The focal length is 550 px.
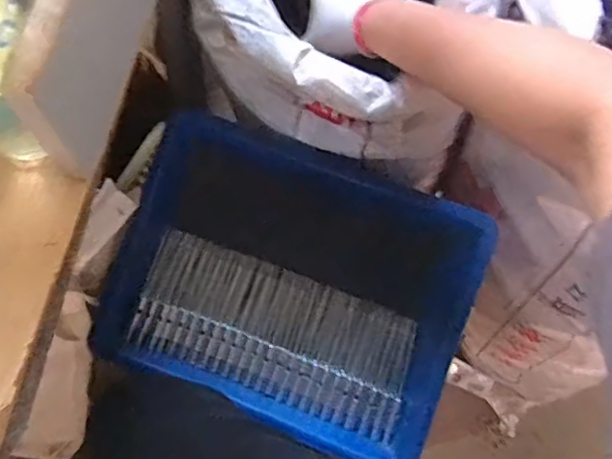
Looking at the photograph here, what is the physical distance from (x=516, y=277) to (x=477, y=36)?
334 mm

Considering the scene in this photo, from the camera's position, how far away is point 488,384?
91.2 centimetres

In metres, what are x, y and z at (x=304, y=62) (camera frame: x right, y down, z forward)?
(-0.002, -0.133, 0.450)

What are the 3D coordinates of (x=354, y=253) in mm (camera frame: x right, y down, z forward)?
(51, 26, 601)

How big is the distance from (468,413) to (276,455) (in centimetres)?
54.6

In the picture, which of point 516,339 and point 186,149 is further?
point 516,339

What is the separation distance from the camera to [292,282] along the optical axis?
2.008ft

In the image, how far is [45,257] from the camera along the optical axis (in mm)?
348

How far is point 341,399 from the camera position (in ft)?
1.884

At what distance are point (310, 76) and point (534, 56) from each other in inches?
6.54

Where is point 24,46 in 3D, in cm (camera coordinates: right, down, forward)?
(-14.5, -9.4, 27.6)

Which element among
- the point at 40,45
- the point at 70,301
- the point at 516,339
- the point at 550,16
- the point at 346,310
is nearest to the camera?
the point at 40,45

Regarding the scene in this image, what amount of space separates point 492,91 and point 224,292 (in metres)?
0.343

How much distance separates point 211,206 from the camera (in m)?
0.596

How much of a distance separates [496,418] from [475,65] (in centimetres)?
73.6

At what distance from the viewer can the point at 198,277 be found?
0.595 meters

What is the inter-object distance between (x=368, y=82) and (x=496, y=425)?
71.6cm

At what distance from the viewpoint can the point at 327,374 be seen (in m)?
0.577

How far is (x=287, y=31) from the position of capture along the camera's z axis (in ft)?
1.514

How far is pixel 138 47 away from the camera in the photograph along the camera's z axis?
420 mm

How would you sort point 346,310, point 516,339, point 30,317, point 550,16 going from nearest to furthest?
point 30,317 → point 550,16 → point 346,310 → point 516,339

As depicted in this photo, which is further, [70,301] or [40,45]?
[70,301]

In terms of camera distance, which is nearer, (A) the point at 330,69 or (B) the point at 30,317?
(B) the point at 30,317
